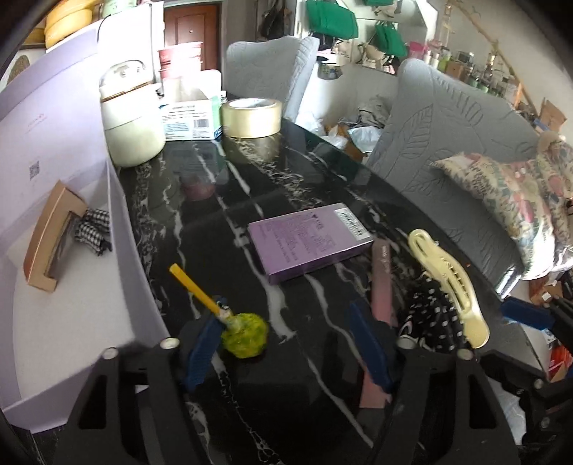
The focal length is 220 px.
1. Give me the range from the camera to the point at (360, 88). I need it in mm.
Approximately 1656 millimetres.
2. How far back from the lens is the point at (230, 329)? I need it in mm.
Somewhere near 106 millimetres.
3. Depth to the point at (385, 290), please. I need it in mm.
I'd estimate 143 millimetres.
